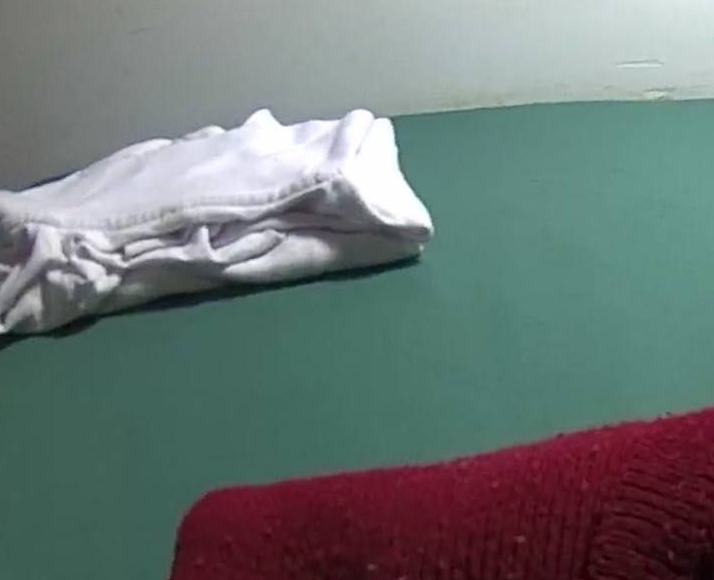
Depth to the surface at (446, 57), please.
I'd say 23 inches.

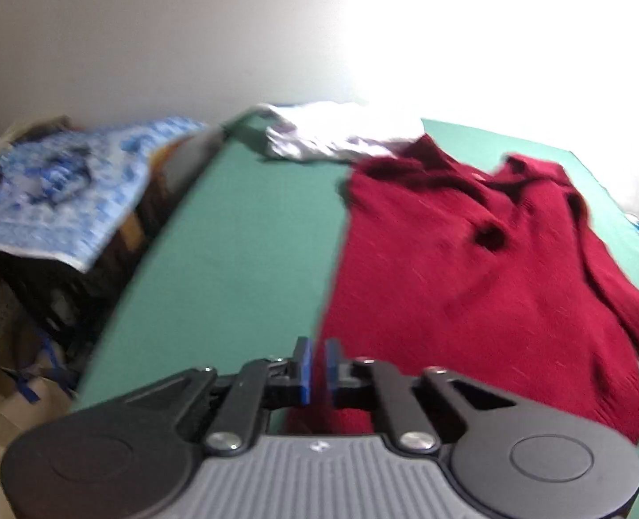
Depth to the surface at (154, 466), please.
I'd say 2 inches.

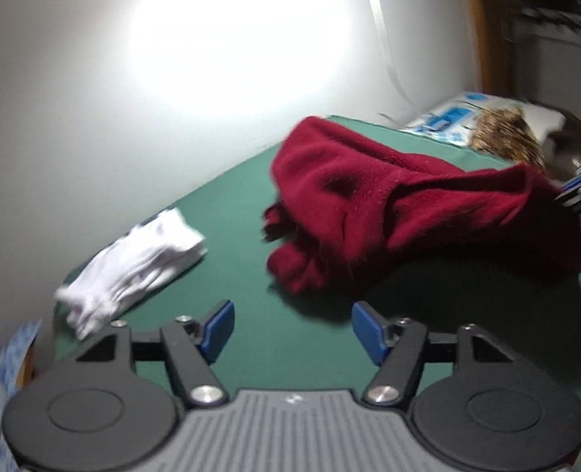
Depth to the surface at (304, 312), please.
I'd say 11 inches.

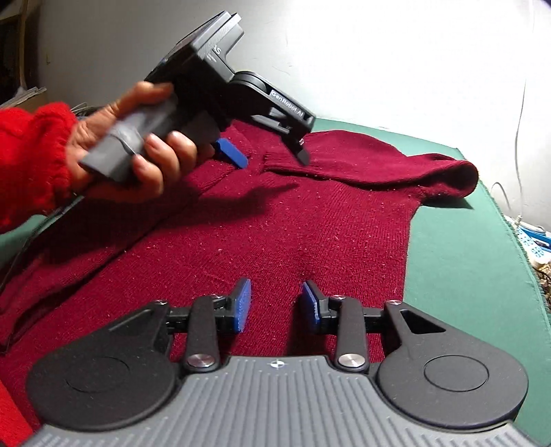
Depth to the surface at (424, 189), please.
I'd say 11 inches.

